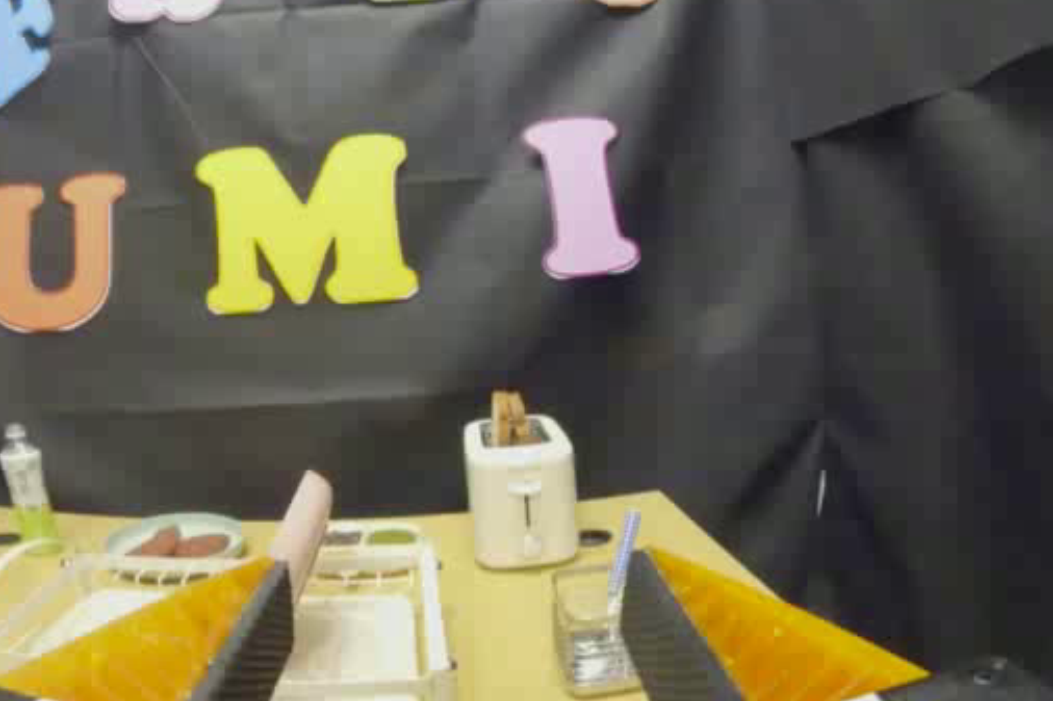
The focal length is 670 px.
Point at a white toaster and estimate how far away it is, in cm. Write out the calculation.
Pixel: (519, 491)
Edge pixels: (467, 486), (575, 475)
Apparent size = sqrt((575 - 467)^2 + (486 - 475)^2) = 109 px
Real size ≈ 12.1 cm
Distance from the camera = focal length * real size / apparent size = 670 * 12.1 / 109 = 74.4 cm
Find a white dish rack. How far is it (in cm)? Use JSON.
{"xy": [358, 652], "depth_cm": 52.8}
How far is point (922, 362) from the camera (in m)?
0.821
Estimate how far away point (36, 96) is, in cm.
100.0
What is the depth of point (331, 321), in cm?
106.3
